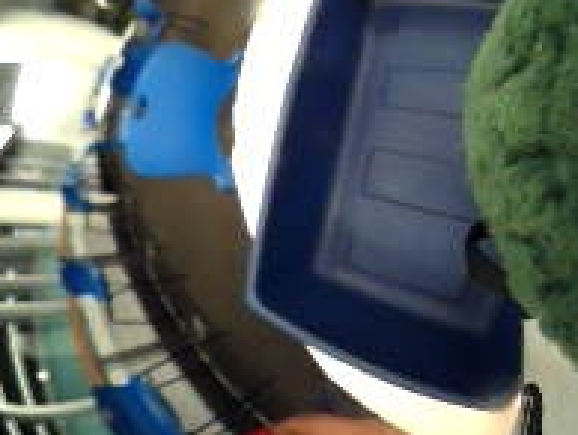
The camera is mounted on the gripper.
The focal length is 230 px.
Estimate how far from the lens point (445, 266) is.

About 7.8 in

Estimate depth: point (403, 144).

About 8.5 in

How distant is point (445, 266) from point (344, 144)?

About 6.7 in

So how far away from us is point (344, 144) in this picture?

About 9.8 in

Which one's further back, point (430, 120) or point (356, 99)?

Point (356, 99)

